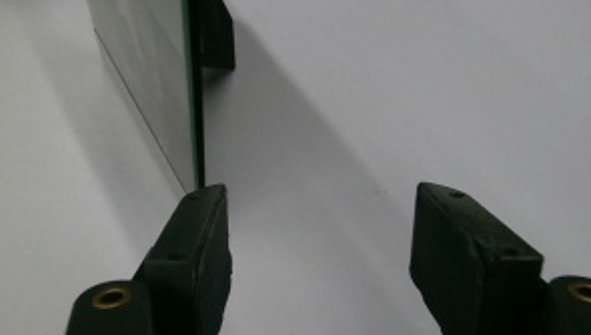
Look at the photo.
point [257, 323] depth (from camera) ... 22.4 centimetres.
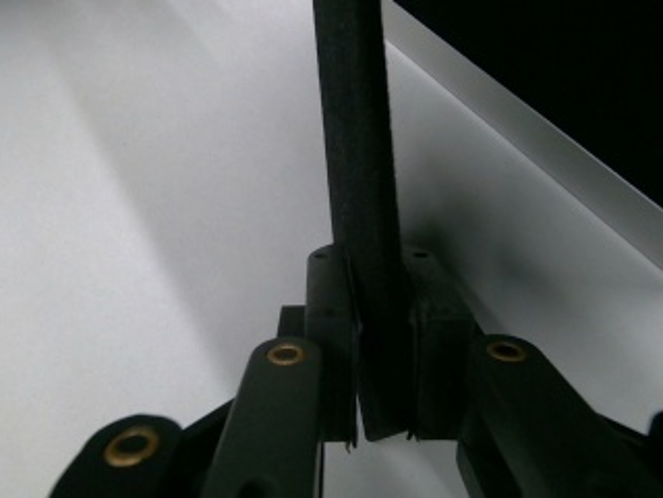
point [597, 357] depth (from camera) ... 11.6 centimetres.
